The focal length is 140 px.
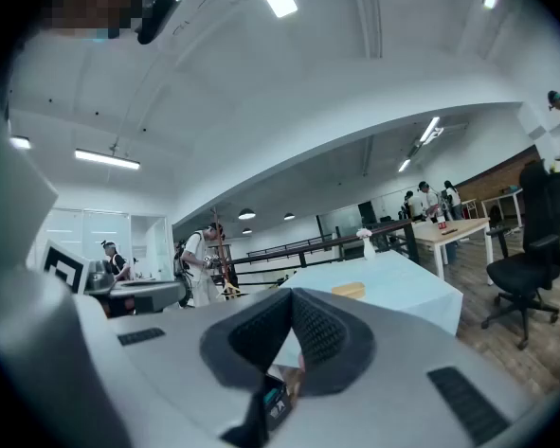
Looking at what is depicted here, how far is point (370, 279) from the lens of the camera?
72.6 centimetres

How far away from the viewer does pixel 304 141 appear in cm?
165.5

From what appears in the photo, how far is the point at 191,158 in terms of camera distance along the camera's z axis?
9.892ft

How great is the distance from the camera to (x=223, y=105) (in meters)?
2.176

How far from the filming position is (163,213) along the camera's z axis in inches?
121.85

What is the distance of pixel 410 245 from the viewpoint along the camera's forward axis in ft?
3.696

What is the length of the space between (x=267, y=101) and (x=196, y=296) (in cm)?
317.9

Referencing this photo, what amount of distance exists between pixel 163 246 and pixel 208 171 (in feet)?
7.305

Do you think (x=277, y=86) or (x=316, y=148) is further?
(x=277, y=86)

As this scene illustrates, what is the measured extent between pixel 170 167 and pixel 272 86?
329.8 centimetres

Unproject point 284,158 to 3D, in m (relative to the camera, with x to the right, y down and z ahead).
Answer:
(0.055, -0.863, 1.779)

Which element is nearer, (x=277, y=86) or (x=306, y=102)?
(x=306, y=102)

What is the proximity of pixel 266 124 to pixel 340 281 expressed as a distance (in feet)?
7.665

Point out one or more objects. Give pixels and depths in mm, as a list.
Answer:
- small white vase [368, 243]: 1132 mm
- container [350, 290]: 661 mm

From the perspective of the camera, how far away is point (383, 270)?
783mm

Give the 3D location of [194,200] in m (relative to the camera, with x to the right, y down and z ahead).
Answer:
(-1.820, -0.487, 2.811)

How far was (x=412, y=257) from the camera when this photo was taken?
1109mm
